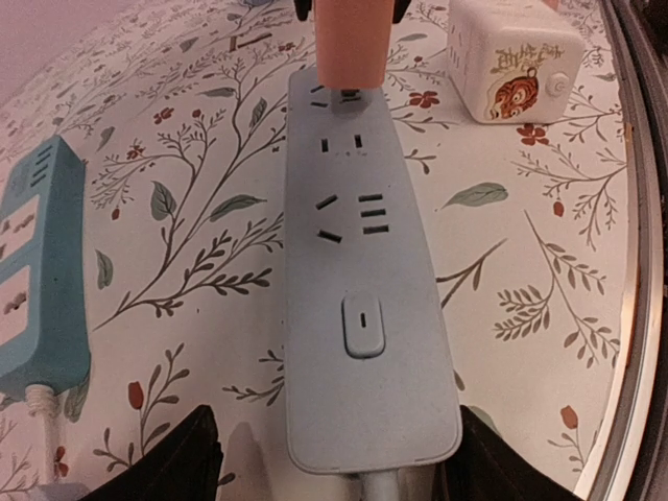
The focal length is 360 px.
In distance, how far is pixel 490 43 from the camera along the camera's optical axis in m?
0.12

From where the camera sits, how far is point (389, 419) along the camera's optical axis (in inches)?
2.99

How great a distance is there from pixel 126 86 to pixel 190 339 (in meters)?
0.25

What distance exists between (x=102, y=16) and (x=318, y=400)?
67.9 cm

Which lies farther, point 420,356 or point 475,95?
point 475,95

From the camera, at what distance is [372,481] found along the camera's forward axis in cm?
7.4

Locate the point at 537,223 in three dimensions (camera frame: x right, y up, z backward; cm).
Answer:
(8.6, 0.9, -13.2)

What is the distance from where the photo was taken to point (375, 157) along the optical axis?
12.5 centimetres

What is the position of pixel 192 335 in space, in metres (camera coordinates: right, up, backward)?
(-0.053, -0.035, -0.126)

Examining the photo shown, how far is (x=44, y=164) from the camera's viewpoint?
0.16 m

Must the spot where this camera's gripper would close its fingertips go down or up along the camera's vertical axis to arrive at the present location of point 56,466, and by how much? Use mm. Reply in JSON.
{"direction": "down", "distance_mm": 41}

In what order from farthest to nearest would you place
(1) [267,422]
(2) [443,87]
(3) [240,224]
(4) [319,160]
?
(2) [443,87] > (3) [240,224] > (4) [319,160] > (1) [267,422]

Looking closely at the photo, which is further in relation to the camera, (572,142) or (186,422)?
(572,142)

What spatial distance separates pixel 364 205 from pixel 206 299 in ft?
0.24

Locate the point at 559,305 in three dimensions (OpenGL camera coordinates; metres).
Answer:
(0.085, -0.023, -0.112)

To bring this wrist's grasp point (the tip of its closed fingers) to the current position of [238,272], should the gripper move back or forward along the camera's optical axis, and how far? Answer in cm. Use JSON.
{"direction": "forward", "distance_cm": 4.5}

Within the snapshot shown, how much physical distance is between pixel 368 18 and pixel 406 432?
0.12 metres

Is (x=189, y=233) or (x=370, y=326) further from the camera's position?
(x=189, y=233)

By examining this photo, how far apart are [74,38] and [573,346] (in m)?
0.71

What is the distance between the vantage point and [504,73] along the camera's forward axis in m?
0.14

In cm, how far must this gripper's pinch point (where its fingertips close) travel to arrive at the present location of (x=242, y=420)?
3.4

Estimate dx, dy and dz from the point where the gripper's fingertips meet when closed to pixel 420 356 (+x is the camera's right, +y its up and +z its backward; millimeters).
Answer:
(22, 25, 8)

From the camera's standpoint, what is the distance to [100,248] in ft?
0.51

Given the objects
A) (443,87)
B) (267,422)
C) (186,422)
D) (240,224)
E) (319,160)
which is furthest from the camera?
(443,87)

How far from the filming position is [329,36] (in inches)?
4.17

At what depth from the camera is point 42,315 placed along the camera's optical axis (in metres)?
0.10

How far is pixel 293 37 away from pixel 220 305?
22.2 centimetres
